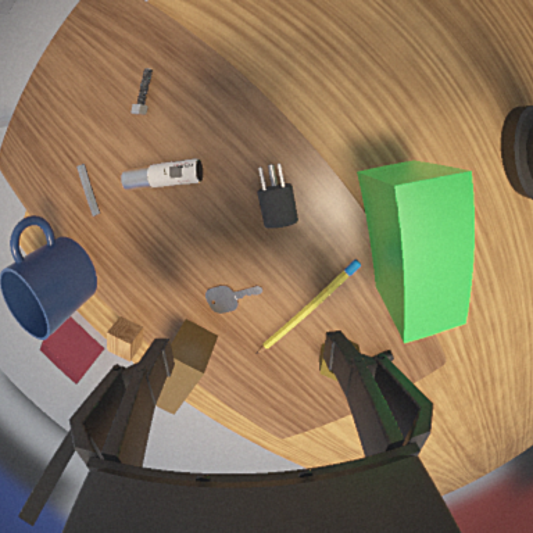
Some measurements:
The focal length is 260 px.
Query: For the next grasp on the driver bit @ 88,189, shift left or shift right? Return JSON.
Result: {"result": "left"}
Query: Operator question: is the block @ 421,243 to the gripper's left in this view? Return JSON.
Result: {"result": false}
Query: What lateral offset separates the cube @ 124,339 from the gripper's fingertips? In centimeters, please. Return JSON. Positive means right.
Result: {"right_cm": -12.9}
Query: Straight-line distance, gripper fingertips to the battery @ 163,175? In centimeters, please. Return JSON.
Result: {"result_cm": 13.9}
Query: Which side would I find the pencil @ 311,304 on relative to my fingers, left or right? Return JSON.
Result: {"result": "right"}
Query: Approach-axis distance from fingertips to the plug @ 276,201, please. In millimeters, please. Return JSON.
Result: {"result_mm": 22}
